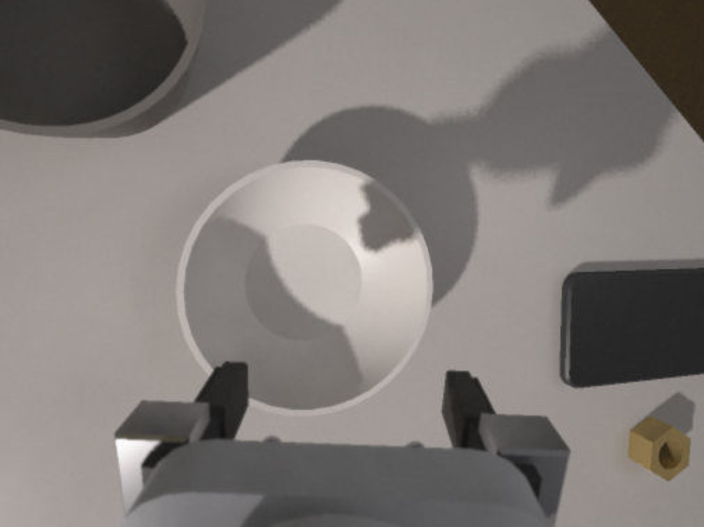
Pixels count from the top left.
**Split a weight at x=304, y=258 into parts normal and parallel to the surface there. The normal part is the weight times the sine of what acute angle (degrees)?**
90

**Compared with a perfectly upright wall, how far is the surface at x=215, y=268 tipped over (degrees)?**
40

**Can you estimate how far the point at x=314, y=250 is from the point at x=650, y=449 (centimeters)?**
25

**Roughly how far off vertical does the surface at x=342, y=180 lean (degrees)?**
25

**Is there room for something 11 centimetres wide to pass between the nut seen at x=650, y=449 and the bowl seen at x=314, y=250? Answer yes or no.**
yes

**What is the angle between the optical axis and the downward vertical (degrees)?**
14

